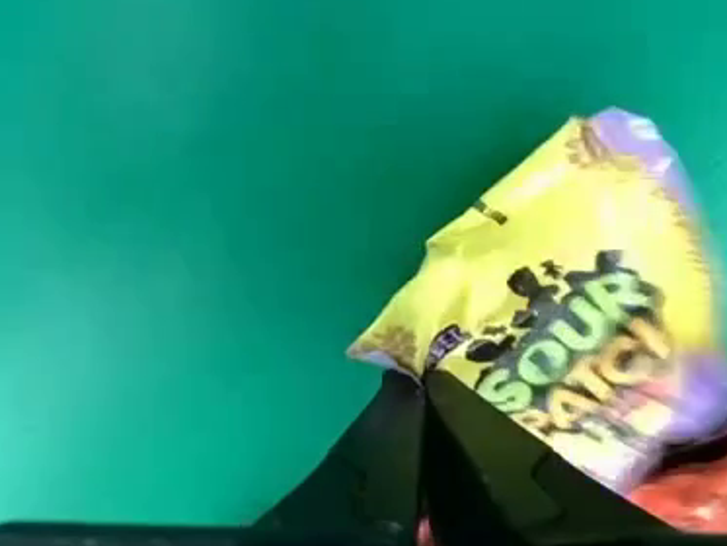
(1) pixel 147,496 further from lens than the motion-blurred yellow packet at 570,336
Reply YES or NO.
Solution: YES
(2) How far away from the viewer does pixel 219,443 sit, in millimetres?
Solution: 137
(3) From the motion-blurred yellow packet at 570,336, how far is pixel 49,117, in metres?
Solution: 0.099
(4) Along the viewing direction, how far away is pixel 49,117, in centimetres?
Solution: 10.8
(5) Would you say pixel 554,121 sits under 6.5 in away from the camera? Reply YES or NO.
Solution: YES
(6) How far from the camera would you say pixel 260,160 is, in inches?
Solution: 4.5
